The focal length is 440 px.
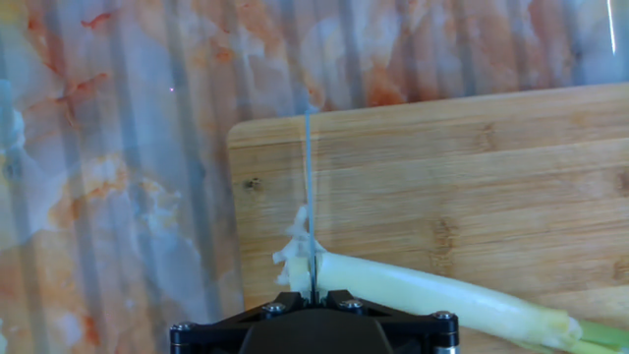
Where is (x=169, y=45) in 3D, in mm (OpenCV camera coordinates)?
(-103, -96, 309)

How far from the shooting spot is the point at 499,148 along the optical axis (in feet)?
0.988

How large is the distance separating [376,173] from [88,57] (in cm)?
21.3

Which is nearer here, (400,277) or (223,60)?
(400,277)

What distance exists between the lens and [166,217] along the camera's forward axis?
310 mm

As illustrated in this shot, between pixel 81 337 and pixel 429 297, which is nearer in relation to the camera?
pixel 429 297

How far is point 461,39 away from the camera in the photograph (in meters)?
0.318

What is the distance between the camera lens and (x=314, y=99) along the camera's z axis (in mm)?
314

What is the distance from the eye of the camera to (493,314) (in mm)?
285

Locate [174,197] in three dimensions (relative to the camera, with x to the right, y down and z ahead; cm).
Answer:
(-10.0, 1.0, 31.0)

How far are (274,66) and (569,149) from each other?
210 millimetres

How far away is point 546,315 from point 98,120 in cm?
32.7

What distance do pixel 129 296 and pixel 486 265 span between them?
246mm

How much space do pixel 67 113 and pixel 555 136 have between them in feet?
1.097

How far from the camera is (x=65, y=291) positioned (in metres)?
0.307

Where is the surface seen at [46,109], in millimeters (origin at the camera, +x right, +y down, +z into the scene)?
(-187, -51, 306)

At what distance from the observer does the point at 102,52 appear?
12.10 inches

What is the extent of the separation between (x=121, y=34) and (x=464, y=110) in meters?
0.241

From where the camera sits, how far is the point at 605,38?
32.2 centimetres

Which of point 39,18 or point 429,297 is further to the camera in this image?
point 39,18

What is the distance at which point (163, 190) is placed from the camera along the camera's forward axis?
1.016 ft
